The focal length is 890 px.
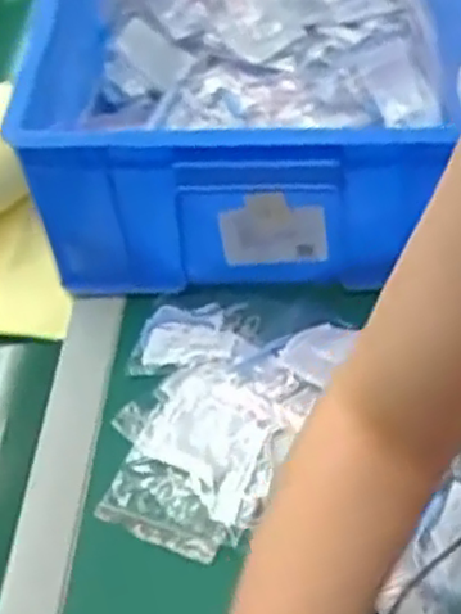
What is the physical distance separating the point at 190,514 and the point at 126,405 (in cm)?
10.4

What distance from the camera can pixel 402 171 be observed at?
61.1 centimetres

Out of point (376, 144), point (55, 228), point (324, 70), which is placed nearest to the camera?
point (376, 144)

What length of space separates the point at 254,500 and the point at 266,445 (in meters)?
0.04

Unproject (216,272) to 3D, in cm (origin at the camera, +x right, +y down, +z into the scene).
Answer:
(-1.1, -2.7, 71.4)

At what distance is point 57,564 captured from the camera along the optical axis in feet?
2.13

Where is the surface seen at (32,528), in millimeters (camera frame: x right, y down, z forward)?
(-140, 158, 641)

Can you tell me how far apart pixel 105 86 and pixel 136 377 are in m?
0.30

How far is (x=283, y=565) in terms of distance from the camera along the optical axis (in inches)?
14.23

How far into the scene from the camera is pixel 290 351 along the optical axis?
64.9 cm

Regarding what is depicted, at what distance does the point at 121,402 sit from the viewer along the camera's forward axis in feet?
2.15

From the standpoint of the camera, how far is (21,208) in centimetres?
76.4

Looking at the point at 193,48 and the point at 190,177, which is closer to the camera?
the point at 190,177

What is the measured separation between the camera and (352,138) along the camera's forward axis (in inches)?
23.20

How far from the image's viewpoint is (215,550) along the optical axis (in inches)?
22.78

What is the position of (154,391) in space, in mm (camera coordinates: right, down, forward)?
(-55, 62, 655)

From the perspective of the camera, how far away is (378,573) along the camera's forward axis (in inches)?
14.48

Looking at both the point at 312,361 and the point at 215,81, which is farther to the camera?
the point at 215,81

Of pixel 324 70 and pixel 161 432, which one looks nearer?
pixel 161 432

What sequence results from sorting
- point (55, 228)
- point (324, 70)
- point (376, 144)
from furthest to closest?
point (324, 70) > point (55, 228) > point (376, 144)

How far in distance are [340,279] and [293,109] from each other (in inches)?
7.95

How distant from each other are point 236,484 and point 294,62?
1.441 feet

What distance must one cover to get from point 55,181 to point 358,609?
37.7cm
